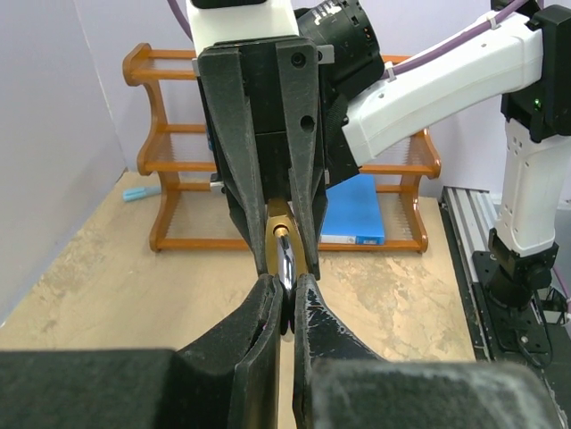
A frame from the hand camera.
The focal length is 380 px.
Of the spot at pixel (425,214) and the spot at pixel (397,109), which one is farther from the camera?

the spot at pixel (425,214)

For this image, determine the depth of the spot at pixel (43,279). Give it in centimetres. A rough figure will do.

around 66 centimeters

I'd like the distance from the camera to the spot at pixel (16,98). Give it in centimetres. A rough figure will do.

around 60 centimeters

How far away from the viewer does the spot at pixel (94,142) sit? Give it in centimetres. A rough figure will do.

around 80 centimeters

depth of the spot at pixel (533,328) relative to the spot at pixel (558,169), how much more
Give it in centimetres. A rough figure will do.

around 14 centimeters

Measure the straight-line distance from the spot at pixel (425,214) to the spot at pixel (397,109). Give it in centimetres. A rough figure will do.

around 51 centimeters

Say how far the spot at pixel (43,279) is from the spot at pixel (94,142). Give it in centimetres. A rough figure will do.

around 29 centimeters

